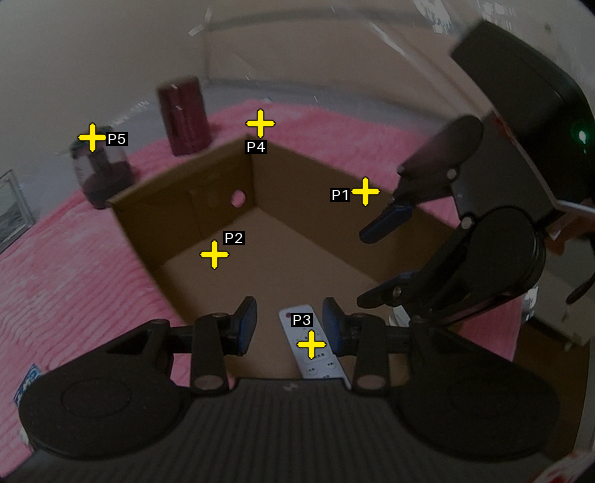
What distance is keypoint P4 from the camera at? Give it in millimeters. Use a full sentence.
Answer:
Measured from the camera, keypoint P4 is 719 mm away.
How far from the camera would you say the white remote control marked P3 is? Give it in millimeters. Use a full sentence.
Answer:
The white remote control marked P3 has a depth from the camera of 268 mm.
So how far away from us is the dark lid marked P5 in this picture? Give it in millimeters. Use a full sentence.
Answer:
The range from the camera to the dark lid marked P5 is 421 mm.
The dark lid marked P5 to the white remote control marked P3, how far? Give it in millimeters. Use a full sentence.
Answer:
The estimated distance from the white remote control marked P3 to the dark lid marked P5 is 535 mm.
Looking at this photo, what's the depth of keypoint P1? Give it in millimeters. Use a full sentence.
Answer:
The z-distance from the camera to keypoint P1 is 275 mm.
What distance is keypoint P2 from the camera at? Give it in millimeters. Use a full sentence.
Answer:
The distance from the camera to keypoint P2 comes out to 375 mm.
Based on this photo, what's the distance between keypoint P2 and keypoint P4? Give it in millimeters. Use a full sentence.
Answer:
Keypoint P4 lies at a distance from keypoint P2 of about 480 mm.
